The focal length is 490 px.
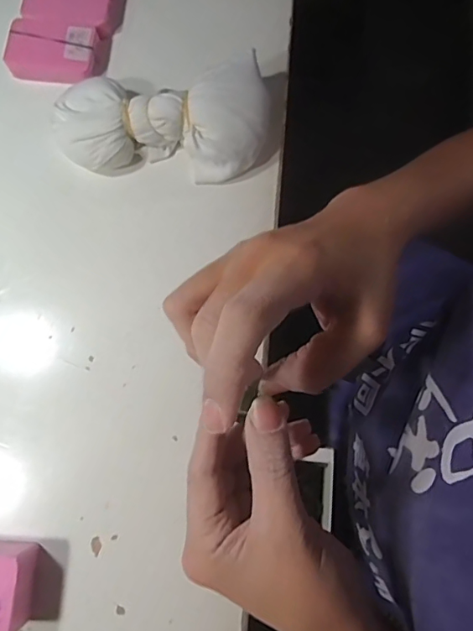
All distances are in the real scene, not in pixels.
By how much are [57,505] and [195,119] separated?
0.294 meters

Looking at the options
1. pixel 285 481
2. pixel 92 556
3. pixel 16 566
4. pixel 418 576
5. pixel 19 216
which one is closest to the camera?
pixel 285 481

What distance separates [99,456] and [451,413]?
0.779 ft

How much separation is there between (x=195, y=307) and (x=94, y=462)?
18.7 cm

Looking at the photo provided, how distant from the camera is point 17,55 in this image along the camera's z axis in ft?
1.295

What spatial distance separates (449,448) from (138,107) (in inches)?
12.31

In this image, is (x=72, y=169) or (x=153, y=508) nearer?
(x=153, y=508)

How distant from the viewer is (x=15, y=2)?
421 millimetres

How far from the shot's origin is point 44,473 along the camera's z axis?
0.343 m

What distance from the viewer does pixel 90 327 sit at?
14.39 inches

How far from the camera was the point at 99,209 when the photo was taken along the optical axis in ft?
1.273

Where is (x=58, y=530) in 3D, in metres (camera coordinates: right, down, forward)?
(-0.123, 0.149, 0.336)

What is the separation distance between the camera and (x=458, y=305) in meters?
0.301

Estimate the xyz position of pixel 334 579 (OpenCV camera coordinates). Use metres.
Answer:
(0.044, 0.119, 0.219)

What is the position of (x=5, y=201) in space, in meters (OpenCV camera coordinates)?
(-0.185, -0.091, 0.388)

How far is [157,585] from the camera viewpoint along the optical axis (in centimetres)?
33.1

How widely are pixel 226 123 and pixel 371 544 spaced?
320mm

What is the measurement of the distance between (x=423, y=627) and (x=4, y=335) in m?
0.328

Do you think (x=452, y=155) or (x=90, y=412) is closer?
(x=452, y=155)

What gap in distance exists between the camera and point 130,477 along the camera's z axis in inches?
13.64

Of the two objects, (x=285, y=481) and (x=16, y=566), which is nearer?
(x=285, y=481)

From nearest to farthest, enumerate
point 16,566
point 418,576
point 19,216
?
1. point 418,576
2. point 16,566
3. point 19,216

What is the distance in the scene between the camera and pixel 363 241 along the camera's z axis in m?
0.235
